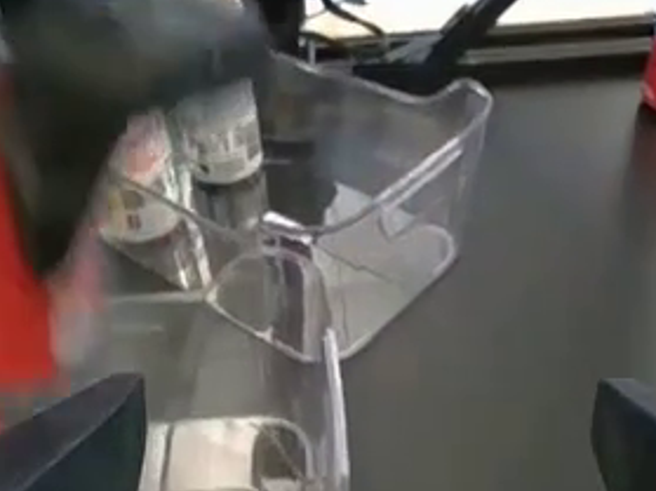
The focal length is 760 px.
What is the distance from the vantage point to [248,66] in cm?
18.4

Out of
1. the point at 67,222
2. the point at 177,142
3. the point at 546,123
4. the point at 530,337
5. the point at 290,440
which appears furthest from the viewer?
the point at 546,123

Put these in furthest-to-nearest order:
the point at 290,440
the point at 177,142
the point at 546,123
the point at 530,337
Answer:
the point at 546,123, the point at 177,142, the point at 530,337, the point at 290,440

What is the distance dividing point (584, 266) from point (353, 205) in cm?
16.2

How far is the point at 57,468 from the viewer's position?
7.5 centimetres

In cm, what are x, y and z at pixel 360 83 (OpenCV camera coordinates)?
(2.1, -11.0, 52.5)

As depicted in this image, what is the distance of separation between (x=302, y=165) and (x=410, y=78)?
151mm

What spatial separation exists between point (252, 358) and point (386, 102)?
0.193m

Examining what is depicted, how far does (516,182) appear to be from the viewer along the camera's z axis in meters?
0.561

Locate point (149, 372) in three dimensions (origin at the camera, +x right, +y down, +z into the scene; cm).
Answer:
(-10.4, 7.3, 43.3)

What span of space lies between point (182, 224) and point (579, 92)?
0.360 m

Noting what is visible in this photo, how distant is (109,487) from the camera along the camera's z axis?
88 millimetres

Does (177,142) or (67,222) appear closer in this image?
(67,222)

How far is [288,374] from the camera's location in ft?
1.398

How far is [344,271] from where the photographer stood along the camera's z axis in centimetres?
38.6

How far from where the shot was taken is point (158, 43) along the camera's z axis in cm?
15.8

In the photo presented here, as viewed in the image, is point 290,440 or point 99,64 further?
point 290,440

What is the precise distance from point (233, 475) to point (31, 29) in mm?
265

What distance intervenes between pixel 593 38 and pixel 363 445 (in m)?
0.480

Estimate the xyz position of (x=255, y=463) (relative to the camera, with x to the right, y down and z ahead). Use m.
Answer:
(-0.037, 0.111, 0.380)

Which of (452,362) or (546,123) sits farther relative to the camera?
(546,123)

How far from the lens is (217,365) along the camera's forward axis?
1.426 feet

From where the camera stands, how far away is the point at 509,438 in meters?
0.386
